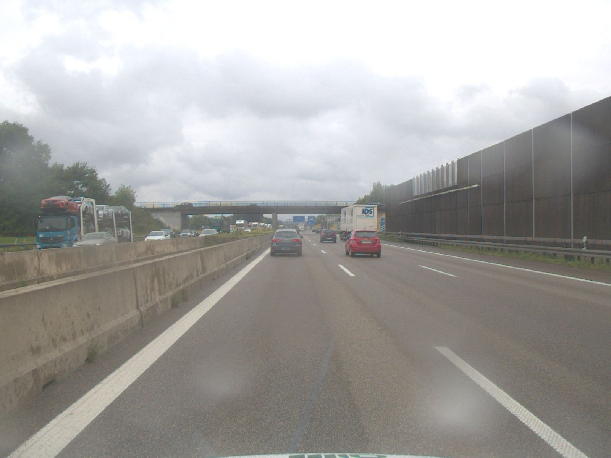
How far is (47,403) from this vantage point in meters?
5.31

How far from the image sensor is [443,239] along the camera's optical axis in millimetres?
52872

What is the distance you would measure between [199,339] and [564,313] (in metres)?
6.80

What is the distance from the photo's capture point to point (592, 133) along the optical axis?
1151 inches

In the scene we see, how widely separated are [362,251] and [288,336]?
78.3ft

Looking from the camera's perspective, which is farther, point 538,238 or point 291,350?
point 538,238

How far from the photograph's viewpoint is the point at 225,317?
10.5 meters

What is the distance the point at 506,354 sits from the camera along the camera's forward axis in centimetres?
762

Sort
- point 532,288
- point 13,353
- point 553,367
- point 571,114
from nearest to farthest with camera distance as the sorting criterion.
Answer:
point 13,353 < point 553,367 < point 532,288 < point 571,114

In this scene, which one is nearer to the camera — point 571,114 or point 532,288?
point 532,288

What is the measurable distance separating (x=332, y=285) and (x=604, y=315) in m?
7.14

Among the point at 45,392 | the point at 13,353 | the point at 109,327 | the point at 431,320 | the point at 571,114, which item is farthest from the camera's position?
the point at 571,114

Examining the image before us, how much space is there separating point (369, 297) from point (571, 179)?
2190cm

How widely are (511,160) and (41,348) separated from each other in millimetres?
38228

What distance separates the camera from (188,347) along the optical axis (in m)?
7.92

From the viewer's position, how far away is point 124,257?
22783 mm

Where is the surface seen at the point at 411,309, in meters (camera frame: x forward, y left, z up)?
(11.83, -2.03, -1.47)

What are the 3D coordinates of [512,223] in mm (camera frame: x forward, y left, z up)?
(39995, -13438, 334)

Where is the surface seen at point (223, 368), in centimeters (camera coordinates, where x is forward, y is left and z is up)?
(679, 90, -146)

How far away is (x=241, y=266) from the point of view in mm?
24104

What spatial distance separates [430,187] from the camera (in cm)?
6535

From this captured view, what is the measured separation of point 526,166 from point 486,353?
32343 millimetres
